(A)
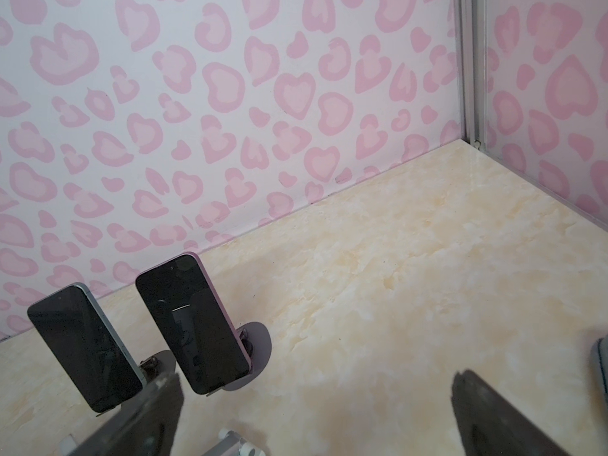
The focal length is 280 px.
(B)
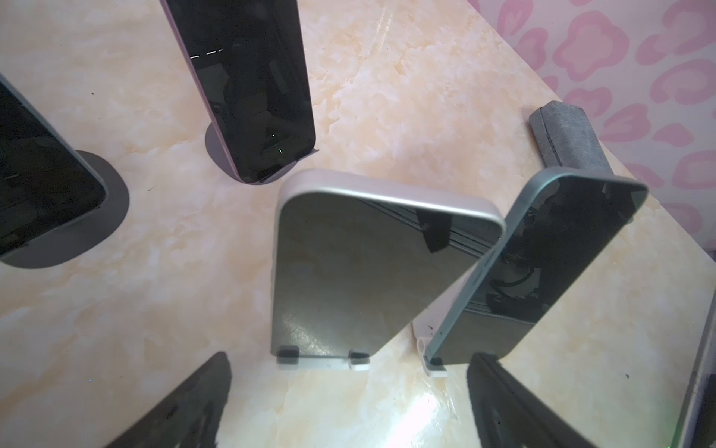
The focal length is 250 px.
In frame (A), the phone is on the left.
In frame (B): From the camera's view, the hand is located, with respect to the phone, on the left.
